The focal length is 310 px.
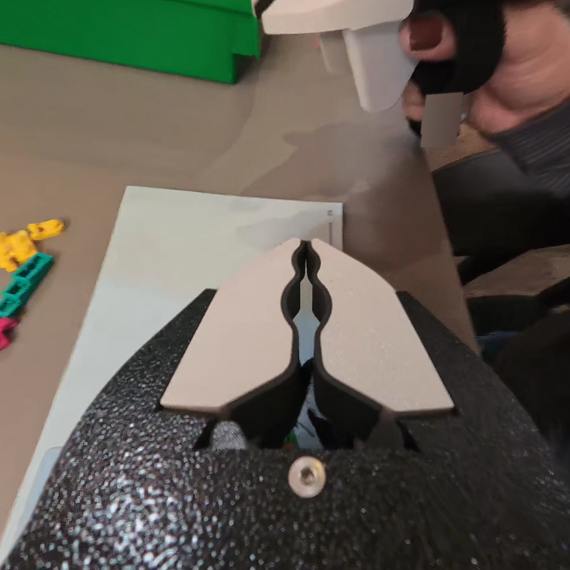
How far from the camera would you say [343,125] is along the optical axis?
20.9 cm

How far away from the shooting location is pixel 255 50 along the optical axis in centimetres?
18.2

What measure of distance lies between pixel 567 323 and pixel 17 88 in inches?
15.76

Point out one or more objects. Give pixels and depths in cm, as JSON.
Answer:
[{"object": "desk", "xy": [96, 119], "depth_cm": 19.6}, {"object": "pale booklet page", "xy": [191, 254], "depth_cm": 17.1}]

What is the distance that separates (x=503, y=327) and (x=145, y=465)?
0.500 m

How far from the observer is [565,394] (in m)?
0.167

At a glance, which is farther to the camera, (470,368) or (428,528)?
(470,368)

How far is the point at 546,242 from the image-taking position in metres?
0.224

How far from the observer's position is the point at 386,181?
0.641 ft

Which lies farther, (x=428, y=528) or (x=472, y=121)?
(x=472, y=121)

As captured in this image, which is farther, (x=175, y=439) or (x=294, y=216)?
(x=294, y=216)

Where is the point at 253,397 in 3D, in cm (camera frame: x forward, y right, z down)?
(6.8, -0.6, 2.4)

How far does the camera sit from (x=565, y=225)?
8.51 inches

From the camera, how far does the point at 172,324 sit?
0.086m

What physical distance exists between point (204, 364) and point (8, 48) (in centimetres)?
28.1

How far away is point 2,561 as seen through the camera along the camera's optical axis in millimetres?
128

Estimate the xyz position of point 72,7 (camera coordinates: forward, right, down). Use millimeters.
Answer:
(178, -124, -163)

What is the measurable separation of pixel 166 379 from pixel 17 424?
116 mm
